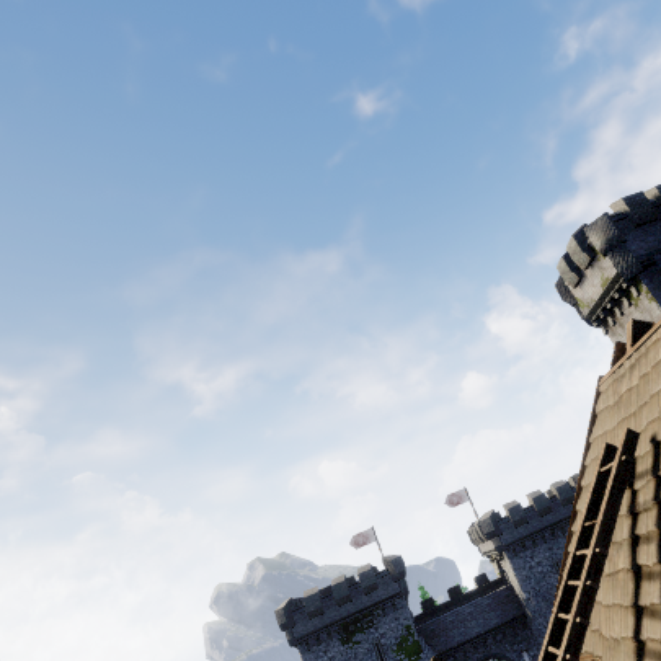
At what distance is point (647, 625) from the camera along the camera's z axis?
4770 millimetres

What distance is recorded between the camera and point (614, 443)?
6.42 metres

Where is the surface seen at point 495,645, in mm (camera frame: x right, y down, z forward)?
(15233, 28719, 46626)

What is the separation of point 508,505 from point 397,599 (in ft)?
43.3

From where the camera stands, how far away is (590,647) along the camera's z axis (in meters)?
6.12

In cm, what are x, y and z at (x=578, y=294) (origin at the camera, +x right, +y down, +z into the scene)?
(1577, -226, 3122)

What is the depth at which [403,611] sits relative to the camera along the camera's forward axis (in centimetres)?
4606

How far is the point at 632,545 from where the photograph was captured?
17.8 feet

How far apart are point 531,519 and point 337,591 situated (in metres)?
18.8

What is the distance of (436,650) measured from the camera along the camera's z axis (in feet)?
153

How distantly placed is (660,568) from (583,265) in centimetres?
2756

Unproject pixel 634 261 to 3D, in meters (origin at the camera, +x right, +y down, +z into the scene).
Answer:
(16.03, -3.60, 25.58)

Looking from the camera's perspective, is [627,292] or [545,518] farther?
[545,518]

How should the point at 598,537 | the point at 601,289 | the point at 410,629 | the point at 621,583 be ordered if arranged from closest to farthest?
1. the point at 598,537
2. the point at 621,583
3. the point at 601,289
4. the point at 410,629

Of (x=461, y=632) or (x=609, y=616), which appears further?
(x=461, y=632)

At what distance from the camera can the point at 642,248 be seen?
1018 inches

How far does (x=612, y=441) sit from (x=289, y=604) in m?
47.1

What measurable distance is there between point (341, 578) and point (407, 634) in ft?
23.8

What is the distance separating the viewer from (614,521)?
16.6ft

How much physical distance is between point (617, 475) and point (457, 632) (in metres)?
50.1

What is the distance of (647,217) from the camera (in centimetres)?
2625

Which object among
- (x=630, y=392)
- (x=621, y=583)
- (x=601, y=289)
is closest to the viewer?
(x=621, y=583)
